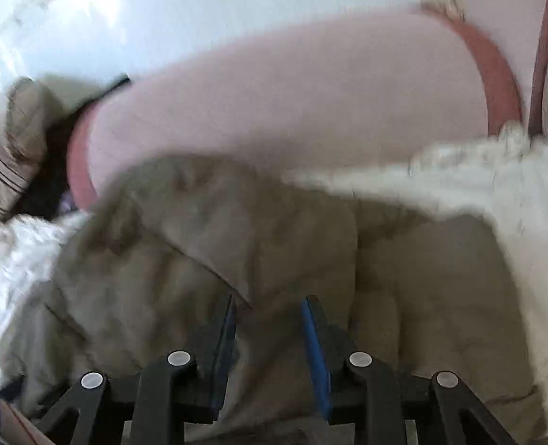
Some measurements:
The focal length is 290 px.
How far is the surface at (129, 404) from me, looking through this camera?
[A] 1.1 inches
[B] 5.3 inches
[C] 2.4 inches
C

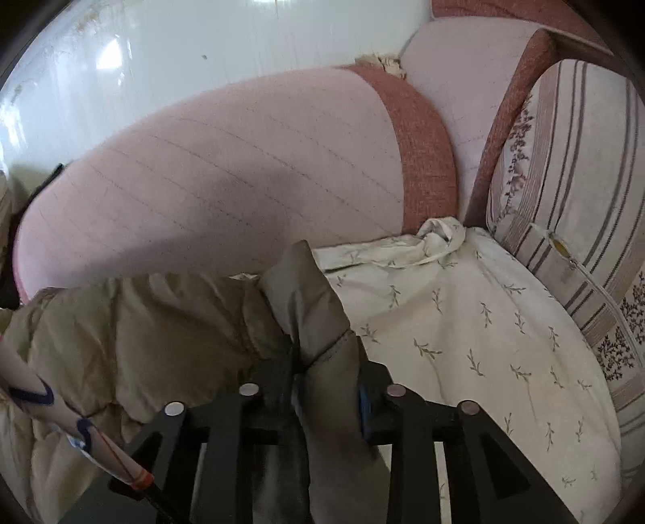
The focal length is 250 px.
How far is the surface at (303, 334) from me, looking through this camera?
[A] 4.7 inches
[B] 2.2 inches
A

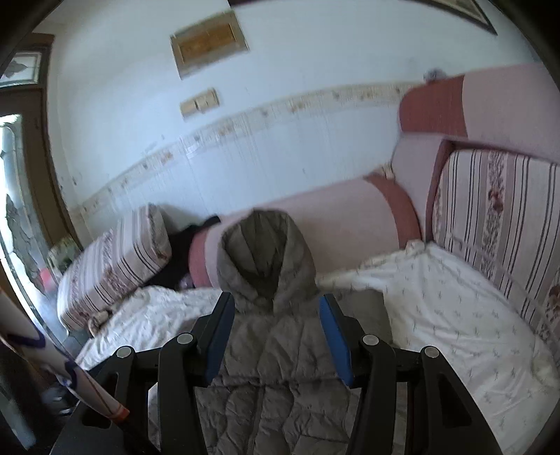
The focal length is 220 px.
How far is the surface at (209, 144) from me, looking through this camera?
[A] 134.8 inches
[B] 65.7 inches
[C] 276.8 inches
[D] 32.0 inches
D

